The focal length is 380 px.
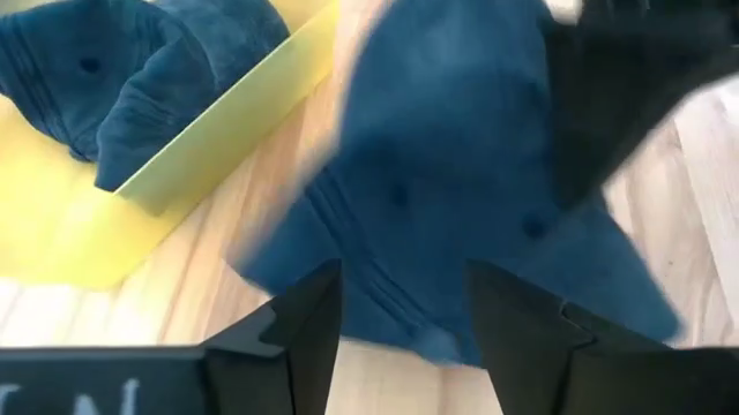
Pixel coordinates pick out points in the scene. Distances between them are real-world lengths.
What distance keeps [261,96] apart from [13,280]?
0.189m

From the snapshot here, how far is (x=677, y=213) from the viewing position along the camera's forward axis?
269 mm

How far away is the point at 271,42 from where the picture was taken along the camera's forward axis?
0.274 meters

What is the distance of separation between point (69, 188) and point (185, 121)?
10.9 cm

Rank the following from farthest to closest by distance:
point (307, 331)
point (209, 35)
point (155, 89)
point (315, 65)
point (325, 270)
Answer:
point (315, 65)
point (209, 35)
point (155, 89)
point (325, 270)
point (307, 331)

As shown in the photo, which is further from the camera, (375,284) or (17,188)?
(17,188)

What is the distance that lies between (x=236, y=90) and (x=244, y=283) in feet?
0.382

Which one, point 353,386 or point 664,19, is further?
point 353,386

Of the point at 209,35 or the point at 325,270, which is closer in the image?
the point at 325,270

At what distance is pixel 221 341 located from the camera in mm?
61

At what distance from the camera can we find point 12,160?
0.259 metres

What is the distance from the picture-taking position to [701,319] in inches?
9.29

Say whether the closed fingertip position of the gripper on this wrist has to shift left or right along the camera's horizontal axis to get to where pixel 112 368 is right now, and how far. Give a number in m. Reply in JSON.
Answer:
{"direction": "left", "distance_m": 0.034}

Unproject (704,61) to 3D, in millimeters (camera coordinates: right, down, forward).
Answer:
(99, -45, 110)

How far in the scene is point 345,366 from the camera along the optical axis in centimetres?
21.6

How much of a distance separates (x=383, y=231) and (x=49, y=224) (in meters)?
0.230

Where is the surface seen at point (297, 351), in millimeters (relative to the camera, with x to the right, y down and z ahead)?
(-13, 24, 63)

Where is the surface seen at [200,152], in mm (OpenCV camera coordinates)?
(-102, -35, 221)

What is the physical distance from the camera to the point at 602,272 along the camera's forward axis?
18.2 centimetres

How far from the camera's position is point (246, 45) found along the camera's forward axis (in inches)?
10.08

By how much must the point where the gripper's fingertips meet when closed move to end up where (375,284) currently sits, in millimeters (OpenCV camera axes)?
(-9, 13, 57)

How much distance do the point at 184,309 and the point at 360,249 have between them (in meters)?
0.131

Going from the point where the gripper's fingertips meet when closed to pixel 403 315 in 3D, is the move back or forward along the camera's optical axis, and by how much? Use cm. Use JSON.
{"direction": "forward", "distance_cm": 5.7}

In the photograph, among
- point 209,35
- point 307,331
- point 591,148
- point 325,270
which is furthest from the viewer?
point 209,35

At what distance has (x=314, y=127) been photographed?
0.287 meters

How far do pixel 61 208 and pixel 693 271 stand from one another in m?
0.426

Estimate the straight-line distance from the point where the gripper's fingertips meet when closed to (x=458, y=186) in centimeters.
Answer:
6.7
